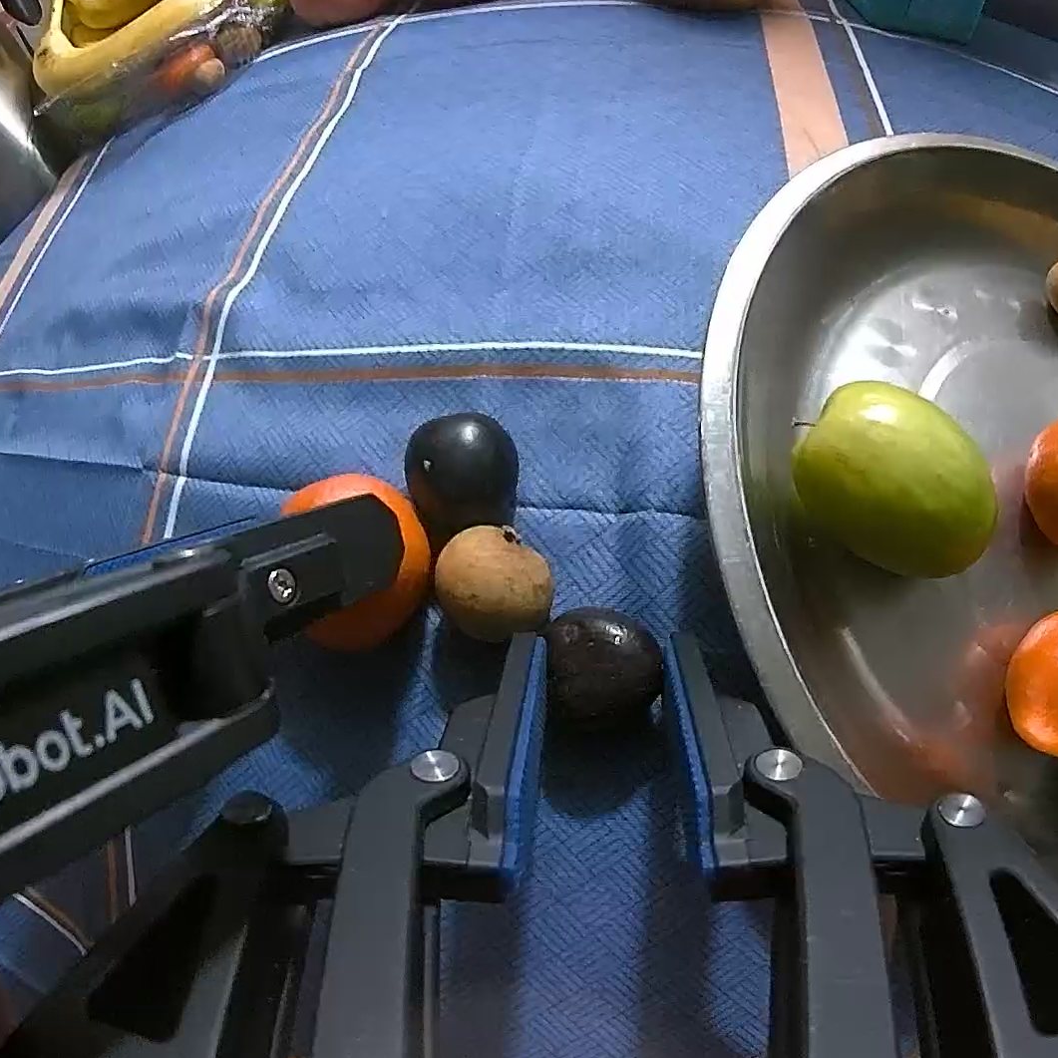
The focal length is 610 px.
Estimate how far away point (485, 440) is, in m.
0.138
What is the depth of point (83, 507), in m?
0.162
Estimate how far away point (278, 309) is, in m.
0.181
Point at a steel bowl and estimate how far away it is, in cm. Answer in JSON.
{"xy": [900, 260], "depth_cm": 16.7}
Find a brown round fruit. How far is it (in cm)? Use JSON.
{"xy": [491, 580], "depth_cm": 12.6}
